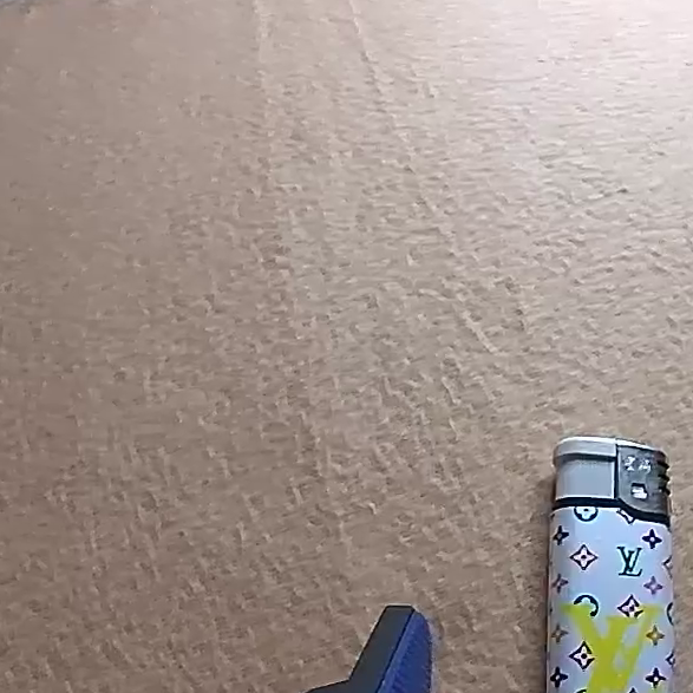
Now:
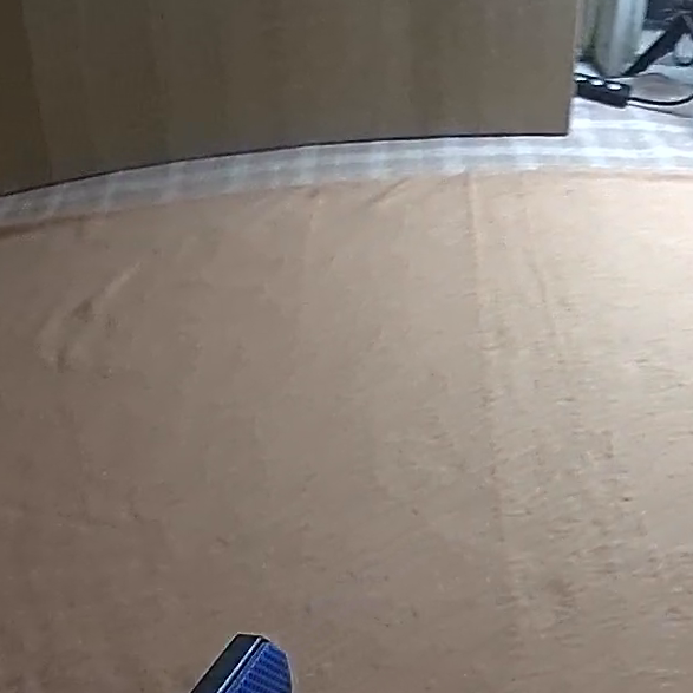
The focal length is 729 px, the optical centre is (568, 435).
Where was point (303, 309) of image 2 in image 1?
out of view
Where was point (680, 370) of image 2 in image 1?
[617, 166]
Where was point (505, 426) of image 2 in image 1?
[315, 292]
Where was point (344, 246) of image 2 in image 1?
[58, 60]
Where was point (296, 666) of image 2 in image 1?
out of view
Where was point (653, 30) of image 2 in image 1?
out of view
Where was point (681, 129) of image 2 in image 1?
out of view
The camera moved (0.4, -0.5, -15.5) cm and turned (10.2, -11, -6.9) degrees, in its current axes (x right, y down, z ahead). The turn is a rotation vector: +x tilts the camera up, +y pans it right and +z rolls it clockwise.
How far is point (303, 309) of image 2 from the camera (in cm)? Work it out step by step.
Match in image 1: out of view, so can't triangulate
Depth by eye ≈ 35.3 cm
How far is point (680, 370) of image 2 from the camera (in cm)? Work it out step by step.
Match in image 1: (617, 166)
Lens distortion: too large to triangulate
Depth by eye ≈ 35.6 cm
